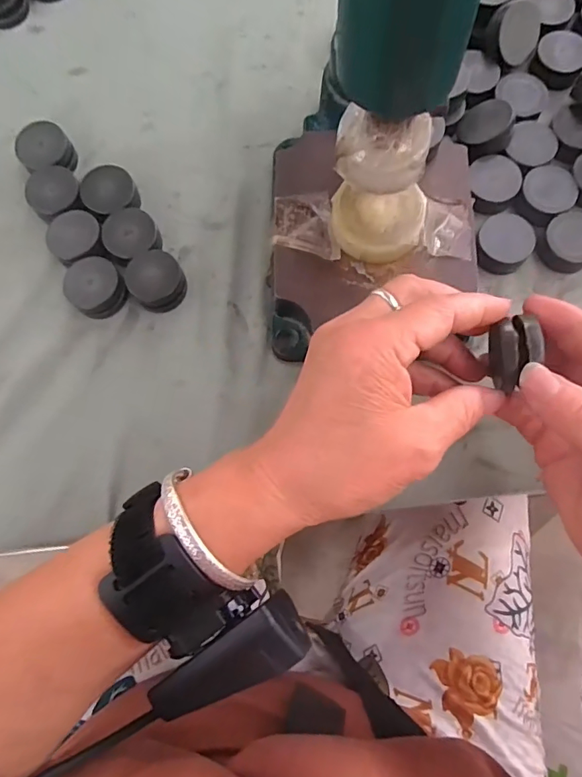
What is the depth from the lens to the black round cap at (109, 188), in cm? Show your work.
Edges: (80, 199), (134, 181)
Actual span across the view ≈ 3.6 cm
Span in the image = √((134 - 80)² + (199 - 181)²) = 57 px
Focal length ≈ 480 px
Distance = focal length · actual span / span in the image = 480 · 3.6 / 57 = 30.3 cm
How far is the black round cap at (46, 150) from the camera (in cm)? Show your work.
Edges: (14, 150), (75, 150)
Actual span across the view ≈ 4.0 cm
Span in the image = 75 - 14 = 61 px
Distance = focal length · actual span / span in the image = 480 · 4.0 / 61 = 31.5 cm
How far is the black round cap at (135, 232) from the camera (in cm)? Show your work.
Edges: (102, 245), (155, 223)
Actual span across the view ≈ 3.5 cm
Span in the image = √((155 - 102)² + (245 - 223)²) = 57 px
Distance = focal length · actual span / span in the image = 480 · 3.5 / 57 = 29.5 cm
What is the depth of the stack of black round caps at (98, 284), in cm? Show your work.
Edges: (62, 288), (126, 288)
Actual span across the view ≈ 3.8 cm
Span in the image = 126 - 62 = 64 px
Distance = focal length · actual span / span in the image = 480 · 3.8 / 64 = 28.5 cm
